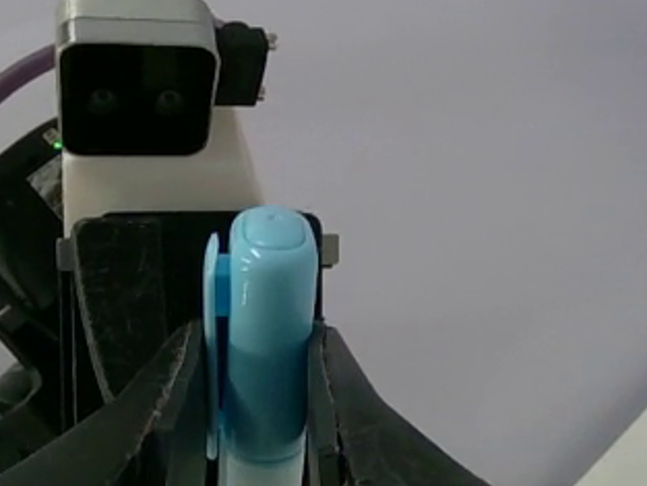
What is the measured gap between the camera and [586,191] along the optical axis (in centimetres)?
70.2

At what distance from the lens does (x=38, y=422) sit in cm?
31.4

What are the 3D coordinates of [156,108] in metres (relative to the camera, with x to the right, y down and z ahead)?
(-0.048, -0.038, 0.231)

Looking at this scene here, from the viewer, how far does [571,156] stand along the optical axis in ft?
2.287

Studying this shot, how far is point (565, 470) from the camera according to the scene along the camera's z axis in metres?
0.722

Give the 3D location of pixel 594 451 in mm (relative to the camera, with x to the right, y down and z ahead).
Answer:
(233, 180, 713)

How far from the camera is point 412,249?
0.709m

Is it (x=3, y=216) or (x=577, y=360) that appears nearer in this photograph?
(x=3, y=216)

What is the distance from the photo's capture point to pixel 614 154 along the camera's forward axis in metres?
0.697

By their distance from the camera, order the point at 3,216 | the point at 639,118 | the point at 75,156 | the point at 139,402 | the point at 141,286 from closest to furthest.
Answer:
the point at 139,402 < the point at 141,286 < the point at 75,156 < the point at 3,216 < the point at 639,118

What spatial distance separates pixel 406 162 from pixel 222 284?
0.572 meters

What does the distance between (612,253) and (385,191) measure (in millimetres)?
202

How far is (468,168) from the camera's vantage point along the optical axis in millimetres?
699

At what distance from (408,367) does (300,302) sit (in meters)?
0.604

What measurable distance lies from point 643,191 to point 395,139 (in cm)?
21.5

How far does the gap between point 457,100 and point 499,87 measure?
0.117 feet

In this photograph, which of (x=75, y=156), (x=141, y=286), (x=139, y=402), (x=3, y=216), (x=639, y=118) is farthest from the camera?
(x=639, y=118)

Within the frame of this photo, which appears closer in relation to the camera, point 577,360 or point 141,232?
point 141,232

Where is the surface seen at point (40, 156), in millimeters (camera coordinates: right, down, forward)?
(-102, -31, 289)

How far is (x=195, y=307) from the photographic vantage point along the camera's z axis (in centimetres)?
20.5

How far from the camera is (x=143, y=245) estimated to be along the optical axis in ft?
0.684

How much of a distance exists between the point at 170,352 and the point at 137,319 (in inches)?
2.76

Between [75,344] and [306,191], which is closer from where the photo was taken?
[75,344]
